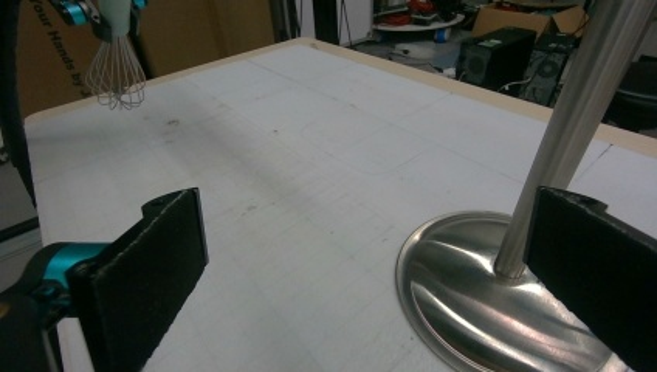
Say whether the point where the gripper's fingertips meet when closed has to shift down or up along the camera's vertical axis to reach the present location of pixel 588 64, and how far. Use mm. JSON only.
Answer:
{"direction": "up", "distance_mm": 59}

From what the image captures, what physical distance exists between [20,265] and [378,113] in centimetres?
137.5

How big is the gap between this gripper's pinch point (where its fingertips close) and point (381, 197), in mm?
199

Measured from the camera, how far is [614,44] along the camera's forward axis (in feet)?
0.430

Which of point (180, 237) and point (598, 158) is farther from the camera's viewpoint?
point (598, 158)

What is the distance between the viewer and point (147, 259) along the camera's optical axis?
0.217 ft

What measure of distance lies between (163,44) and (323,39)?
84.1cm

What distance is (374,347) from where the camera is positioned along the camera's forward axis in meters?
0.200

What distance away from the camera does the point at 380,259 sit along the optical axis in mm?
252

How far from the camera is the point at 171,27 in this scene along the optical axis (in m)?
1.710

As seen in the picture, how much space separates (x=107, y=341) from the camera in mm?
54

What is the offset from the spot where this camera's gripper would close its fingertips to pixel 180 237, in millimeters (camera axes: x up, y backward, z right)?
(-4, 33, -44)

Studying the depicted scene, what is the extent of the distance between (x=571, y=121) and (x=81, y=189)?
0.429 m

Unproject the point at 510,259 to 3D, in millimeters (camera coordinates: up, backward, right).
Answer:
(-46, -211, 115)

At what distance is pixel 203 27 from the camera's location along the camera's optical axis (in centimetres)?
180.8

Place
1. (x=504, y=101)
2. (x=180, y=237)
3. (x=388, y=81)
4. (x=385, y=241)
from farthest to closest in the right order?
1. (x=388, y=81)
2. (x=504, y=101)
3. (x=385, y=241)
4. (x=180, y=237)

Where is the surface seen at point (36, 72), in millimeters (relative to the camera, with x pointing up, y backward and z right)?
(538, -1569, -1369)

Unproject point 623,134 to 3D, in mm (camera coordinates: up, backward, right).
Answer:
(55, -349, 310)

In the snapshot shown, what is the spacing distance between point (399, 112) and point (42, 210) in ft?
1.345

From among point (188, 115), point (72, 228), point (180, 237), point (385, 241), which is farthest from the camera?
point (188, 115)

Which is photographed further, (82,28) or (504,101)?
(82,28)

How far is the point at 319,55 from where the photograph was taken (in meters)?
0.651

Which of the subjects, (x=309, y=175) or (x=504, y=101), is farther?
(x=504, y=101)

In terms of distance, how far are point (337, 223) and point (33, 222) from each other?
5.072 feet

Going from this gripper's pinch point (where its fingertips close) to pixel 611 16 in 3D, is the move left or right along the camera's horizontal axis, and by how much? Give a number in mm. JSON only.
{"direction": "right", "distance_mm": 98}

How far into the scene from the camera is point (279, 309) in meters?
0.226

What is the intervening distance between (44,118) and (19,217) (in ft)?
3.897
